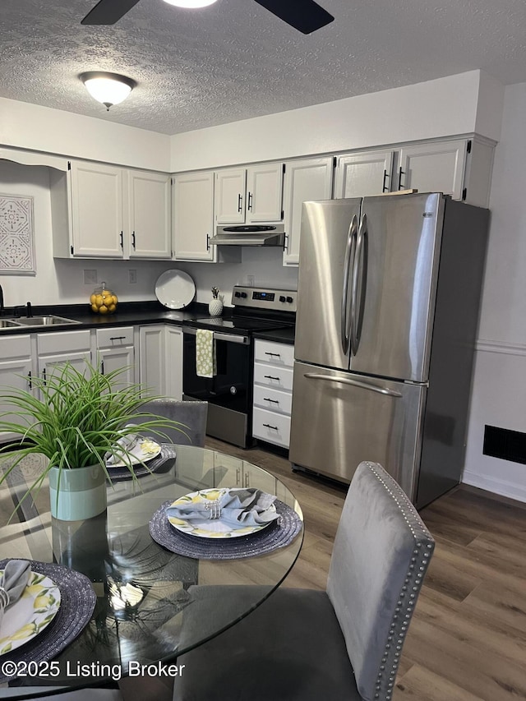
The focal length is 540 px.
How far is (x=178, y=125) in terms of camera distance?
4.38 metres

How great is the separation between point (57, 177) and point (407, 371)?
10.2ft

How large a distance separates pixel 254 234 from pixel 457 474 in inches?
89.0

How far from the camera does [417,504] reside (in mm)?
3096

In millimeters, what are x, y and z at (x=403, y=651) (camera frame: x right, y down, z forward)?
(533, 1137, 2023)

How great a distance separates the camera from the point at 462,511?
3.16 m

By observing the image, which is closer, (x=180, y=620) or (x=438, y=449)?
(x=180, y=620)

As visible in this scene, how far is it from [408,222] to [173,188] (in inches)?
105

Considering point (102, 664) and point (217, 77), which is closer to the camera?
point (102, 664)

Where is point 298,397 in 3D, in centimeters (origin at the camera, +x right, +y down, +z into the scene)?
(23, 31, 350)

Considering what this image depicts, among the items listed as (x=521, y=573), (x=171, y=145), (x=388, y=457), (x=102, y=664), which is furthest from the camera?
(x=171, y=145)

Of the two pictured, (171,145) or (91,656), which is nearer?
(91,656)

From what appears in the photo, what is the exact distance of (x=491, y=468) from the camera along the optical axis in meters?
3.42

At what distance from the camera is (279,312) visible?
4.38m

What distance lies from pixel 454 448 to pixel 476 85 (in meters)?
2.11

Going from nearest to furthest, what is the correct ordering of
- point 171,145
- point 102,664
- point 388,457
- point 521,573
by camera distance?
point 102,664 → point 521,573 → point 388,457 → point 171,145

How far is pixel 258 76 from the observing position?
122 inches

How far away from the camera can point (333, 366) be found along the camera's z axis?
327 cm

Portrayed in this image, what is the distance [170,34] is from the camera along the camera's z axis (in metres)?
2.54

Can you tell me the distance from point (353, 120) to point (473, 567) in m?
2.72

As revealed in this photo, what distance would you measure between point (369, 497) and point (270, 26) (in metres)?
2.12

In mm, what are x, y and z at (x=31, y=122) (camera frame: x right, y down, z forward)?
(-1685, -1658, 3898)

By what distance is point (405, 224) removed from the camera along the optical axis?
284 cm
